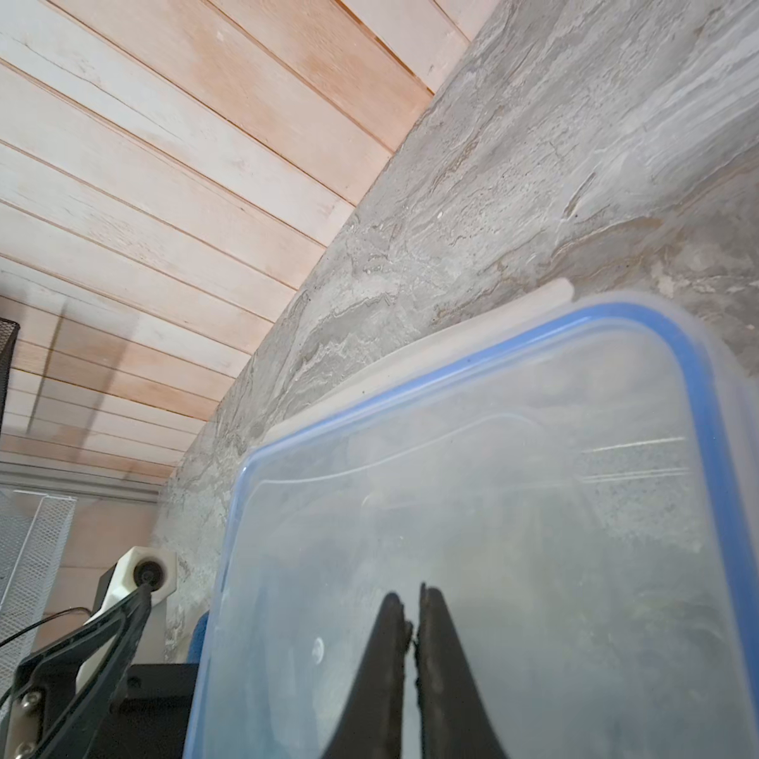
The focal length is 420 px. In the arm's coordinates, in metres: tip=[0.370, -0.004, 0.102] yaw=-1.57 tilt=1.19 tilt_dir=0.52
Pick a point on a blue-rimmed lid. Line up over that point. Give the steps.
Blue-rimmed lid: at (594, 662)
Where the gripper would land: (632, 615)
Error right in the picture: about -0.017 m
Error up in the picture: about -0.014 m
Picture right, in the arm's axes = (cos(yaw), sin(yaw)) = (cos(-1.57), sin(-1.57)) = (0.001, -1.000)
Picture up, in the arm's axes = (-sin(yaw), cos(yaw)) = (1.000, 0.001)
Move = error right * picture right + error up * picture up = -0.017 * (0.001, -1.000) + (-0.014) * (1.000, 0.001) = (-0.014, 0.017) m
Target = tip + move = (0.370, -0.004) + (-0.014, 0.017) = (0.356, 0.013) m
Distance to move = sqrt((-0.014)^2 + 0.017^2) = 0.022 m
Already lined up (within 0.02 m)? 0.022 >= 0.02, so no
